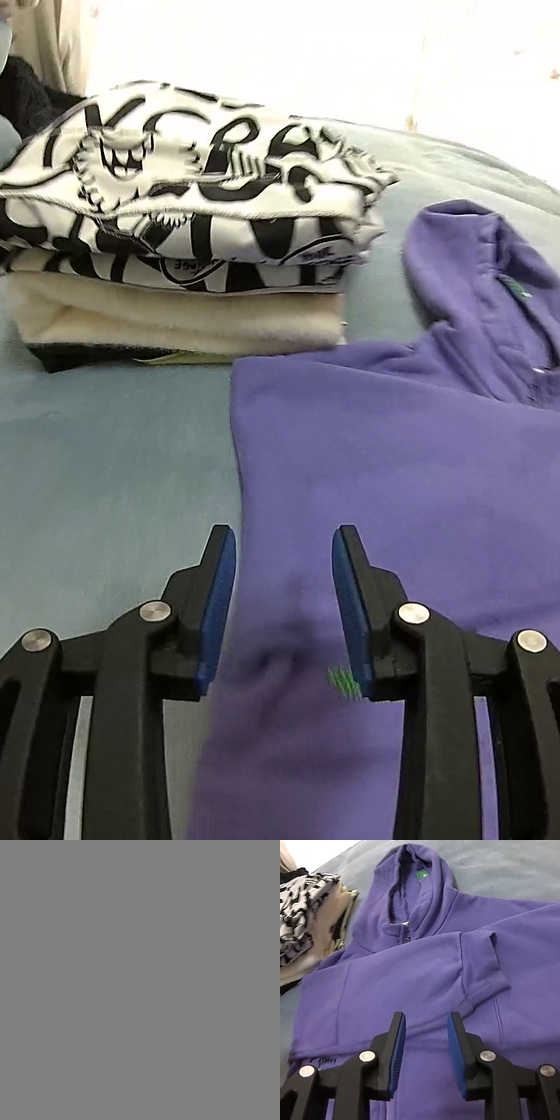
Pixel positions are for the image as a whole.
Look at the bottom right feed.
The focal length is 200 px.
**Question:** Checking: how far is the purple zip hoodie at pixel (458, 975) from my camera right now, in cm? Number only.
**Answer:** 24.1

**Question:** quick check: the surface at (452, 936) or the surface at (443, 1048) closer to cam?
**Answer:** surface at (443, 1048)

**Question:** What's the camera depth reading for the surface at (331, 871), in cm? Number only.
**Answer:** 82.4

